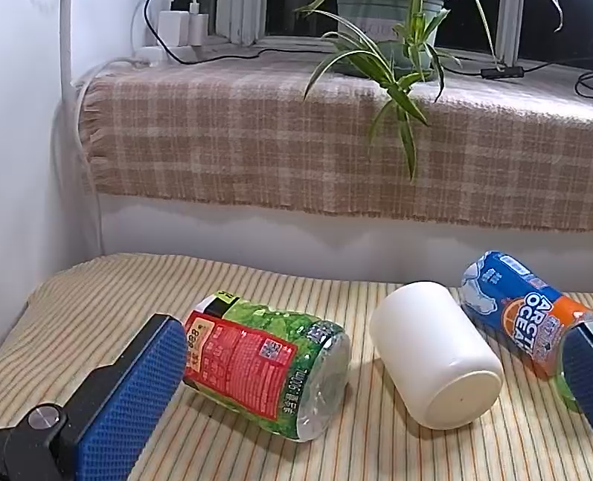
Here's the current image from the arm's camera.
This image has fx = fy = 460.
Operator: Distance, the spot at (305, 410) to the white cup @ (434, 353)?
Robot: Somewhere around 0.091 metres.
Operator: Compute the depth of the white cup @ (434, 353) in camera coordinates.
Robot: It's 0.283 metres away.
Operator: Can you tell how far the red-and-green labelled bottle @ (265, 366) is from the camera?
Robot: That's 0.267 metres.
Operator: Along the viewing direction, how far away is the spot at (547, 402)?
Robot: The depth is 0.309 metres.
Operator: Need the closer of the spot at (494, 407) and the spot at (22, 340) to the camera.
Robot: The spot at (494, 407), by the look of it.
